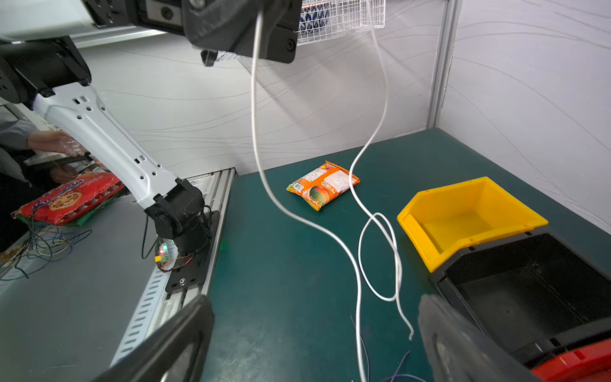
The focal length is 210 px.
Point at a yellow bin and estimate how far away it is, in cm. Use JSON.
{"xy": [457, 216], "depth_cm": 43.6}
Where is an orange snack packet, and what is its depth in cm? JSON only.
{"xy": [323, 183], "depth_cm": 57.4}
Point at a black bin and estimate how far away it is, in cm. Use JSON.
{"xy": [527, 289], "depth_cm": 33.1}
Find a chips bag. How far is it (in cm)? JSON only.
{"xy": [71, 199], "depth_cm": 61.5}
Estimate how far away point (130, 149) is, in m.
0.348
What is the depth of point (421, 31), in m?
0.620
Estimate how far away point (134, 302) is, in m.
0.405
